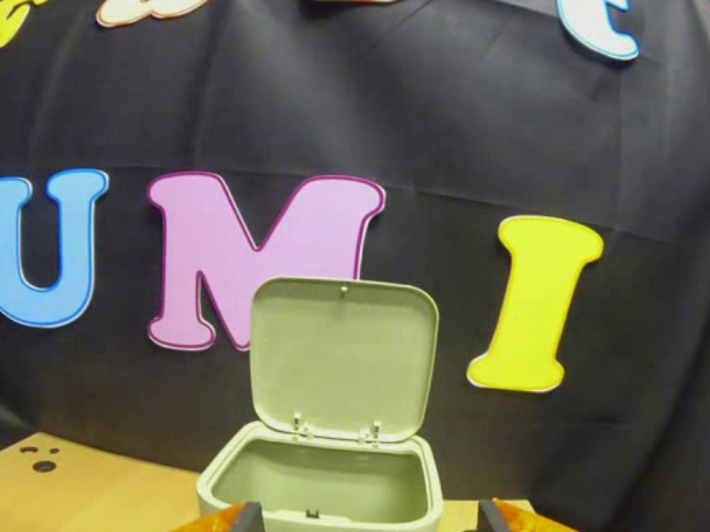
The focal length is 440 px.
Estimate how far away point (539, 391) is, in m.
0.66
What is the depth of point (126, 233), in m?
0.57
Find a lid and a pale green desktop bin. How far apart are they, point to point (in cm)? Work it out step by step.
Lid: at (342, 353), depth ≈ 45.1 cm
Pale green desktop bin: at (330, 458), depth ≈ 50.3 cm
Gap across the image ≈ 14.9 cm
Depth gap = 50.3 - 45.1 = 5.2 cm
Straight-line distance = √(gap across the image² + depth gap²) = √(14.9² + 5.2²) = 15.8 cm
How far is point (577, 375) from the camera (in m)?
0.64
